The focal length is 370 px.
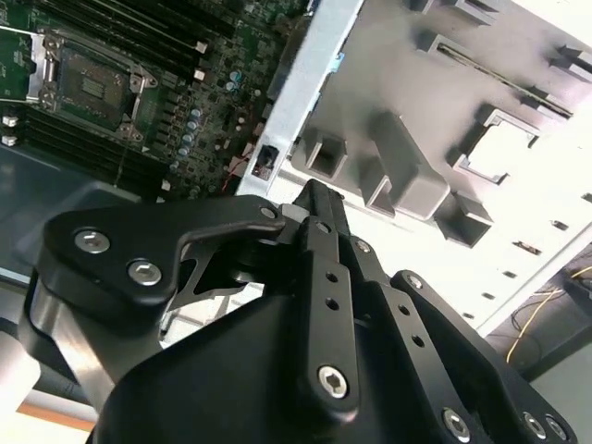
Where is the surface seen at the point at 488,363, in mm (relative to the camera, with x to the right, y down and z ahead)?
(49, 36, 91)

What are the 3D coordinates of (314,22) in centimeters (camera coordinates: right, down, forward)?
(0.9, -8.6, 15.9)

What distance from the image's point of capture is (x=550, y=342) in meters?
1.690

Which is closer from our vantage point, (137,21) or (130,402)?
(130,402)

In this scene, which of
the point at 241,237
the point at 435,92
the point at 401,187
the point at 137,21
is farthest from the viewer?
the point at 435,92

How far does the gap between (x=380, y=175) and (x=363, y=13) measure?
137mm

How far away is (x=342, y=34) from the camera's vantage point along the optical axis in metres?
0.161

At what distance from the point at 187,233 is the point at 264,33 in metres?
0.264

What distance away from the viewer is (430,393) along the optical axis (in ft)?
0.226

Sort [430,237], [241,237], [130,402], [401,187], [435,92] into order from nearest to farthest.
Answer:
[130,402] < [241,237] < [401,187] < [435,92] < [430,237]

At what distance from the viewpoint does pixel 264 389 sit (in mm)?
64

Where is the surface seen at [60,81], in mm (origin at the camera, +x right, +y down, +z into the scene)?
(-208, -123, 321)

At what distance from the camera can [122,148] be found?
1.168ft

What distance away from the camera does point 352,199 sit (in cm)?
39.6

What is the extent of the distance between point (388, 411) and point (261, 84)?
0.977 ft

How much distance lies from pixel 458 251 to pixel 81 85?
42.6 centimetres

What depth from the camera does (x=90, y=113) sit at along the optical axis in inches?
13.28

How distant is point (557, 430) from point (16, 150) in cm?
44.6

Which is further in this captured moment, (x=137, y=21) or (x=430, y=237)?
(x=430, y=237)

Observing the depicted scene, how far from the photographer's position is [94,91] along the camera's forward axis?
32.6 centimetres

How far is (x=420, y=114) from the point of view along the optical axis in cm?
33.9

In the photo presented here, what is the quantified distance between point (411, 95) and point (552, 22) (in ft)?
0.399
